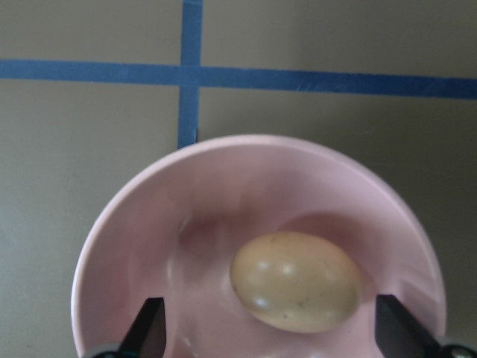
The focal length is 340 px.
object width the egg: 4.1 centimeters.
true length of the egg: 5.8 centimeters.
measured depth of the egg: 14.2 centimeters.
